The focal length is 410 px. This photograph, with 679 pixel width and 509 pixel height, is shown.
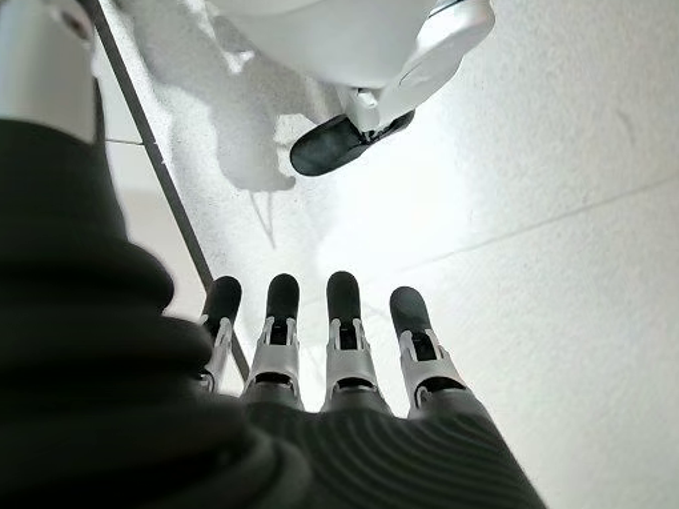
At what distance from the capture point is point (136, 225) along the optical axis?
1.387ft

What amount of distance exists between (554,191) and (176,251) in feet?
1.713

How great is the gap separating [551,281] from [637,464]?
0.290 meters

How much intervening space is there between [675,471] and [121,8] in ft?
3.418

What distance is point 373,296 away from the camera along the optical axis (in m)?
0.635

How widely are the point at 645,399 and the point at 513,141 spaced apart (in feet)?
1.351

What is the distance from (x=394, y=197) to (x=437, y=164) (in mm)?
76

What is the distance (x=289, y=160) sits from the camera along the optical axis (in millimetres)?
598

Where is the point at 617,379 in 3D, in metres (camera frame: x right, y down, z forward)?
(0.389, 0.170, 0.675)

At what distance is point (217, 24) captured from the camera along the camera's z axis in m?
0.562

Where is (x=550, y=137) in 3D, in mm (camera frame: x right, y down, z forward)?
(291, -166, 608)

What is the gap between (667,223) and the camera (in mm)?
639

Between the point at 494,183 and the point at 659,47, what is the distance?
0.909ft

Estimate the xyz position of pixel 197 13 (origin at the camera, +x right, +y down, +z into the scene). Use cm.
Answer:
(-20.5, -34.9, 55.8)

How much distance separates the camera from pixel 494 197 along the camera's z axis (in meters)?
0.620

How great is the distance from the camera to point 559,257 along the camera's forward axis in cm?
64.0

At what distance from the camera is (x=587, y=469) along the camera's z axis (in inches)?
27.17

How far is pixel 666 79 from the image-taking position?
0.602 meters
